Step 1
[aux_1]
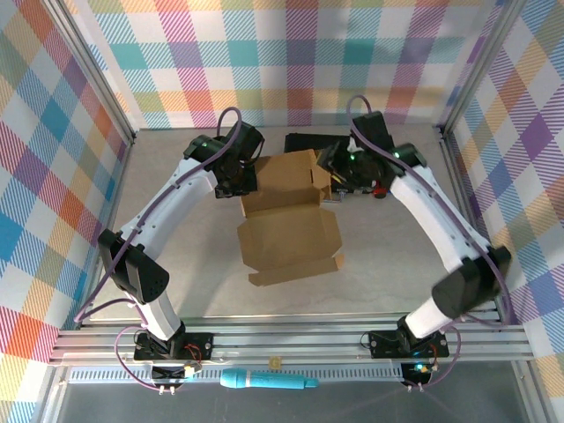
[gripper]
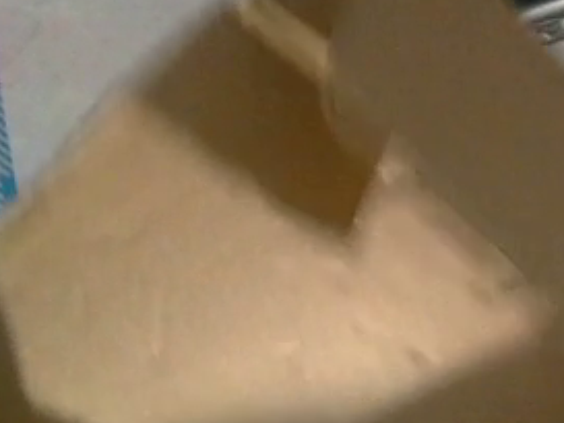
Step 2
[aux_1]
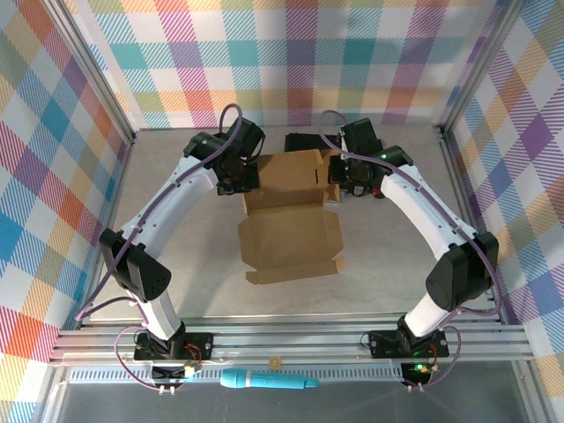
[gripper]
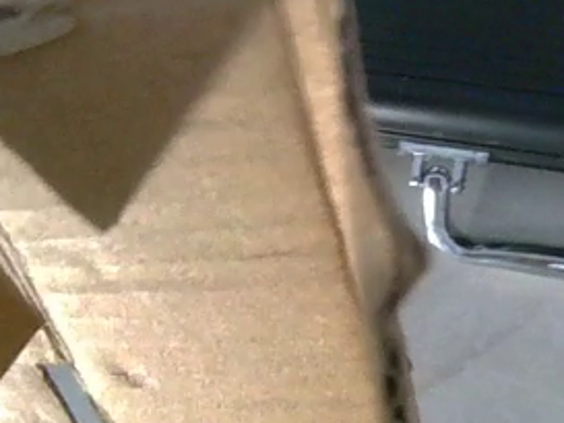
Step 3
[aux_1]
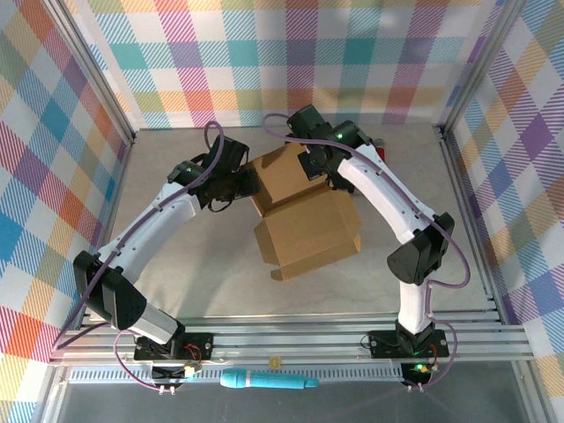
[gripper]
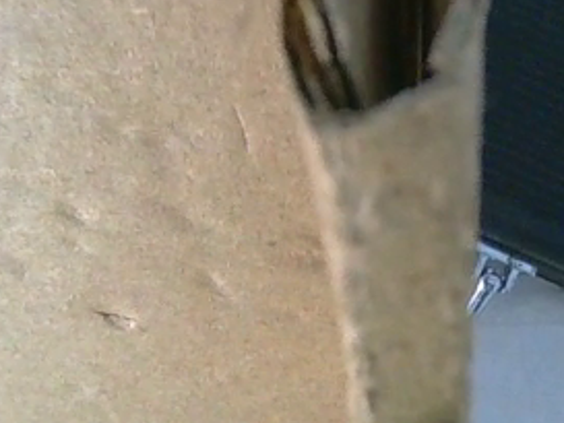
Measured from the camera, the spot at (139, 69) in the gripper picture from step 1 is 24.1 inches away.
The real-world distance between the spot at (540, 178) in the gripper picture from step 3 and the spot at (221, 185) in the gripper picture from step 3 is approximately 9.6 inches.
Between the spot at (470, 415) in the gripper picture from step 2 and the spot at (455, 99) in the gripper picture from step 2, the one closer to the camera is the spot at (455, 99) in the gripper picture from step 2.
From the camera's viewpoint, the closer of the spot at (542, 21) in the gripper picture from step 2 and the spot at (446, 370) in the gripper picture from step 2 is the spot at (542, 21) in the gripper picture from step 2.
